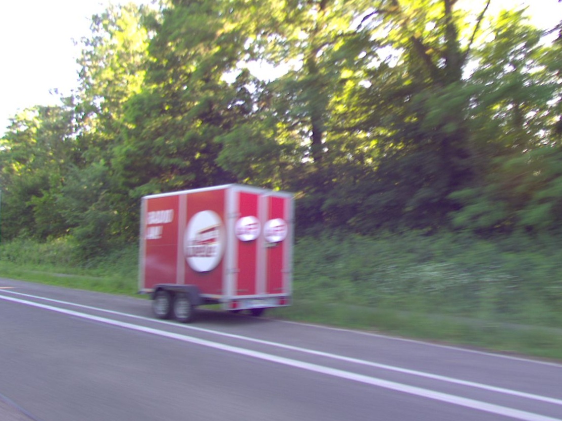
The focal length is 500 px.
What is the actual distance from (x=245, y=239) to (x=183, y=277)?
5.48 ft

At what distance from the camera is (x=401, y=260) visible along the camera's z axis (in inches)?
591

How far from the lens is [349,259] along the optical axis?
1684cm

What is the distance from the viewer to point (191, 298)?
31.7 feet

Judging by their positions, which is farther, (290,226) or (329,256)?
(329,256)

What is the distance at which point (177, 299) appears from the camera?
1036 cm

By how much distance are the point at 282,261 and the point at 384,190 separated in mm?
11624

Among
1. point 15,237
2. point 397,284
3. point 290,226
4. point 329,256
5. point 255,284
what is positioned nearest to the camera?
point 255,284

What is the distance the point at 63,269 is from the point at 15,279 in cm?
688

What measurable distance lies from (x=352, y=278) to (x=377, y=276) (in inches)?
32.8

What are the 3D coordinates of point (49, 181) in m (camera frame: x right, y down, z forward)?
(-17.86, -2.13, 40.92)

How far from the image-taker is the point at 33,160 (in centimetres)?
5535

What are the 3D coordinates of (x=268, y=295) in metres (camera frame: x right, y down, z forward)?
(-0.23, 1.61, 9.79)

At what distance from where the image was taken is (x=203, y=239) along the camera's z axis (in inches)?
386

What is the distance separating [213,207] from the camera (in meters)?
9.67

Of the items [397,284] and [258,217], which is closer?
[258,217]

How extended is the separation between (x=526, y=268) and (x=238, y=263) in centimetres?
798

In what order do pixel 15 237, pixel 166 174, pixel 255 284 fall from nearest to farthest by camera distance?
1. pixel 255 284
2. pixel 166 174
3. pixel 15 237

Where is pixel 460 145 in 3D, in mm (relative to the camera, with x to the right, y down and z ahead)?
(6876, -2399, 18863)

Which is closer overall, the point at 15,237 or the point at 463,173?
the point at 463,173

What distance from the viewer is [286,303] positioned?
1020 centimetres

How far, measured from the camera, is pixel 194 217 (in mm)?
10106

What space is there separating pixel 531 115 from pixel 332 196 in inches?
370
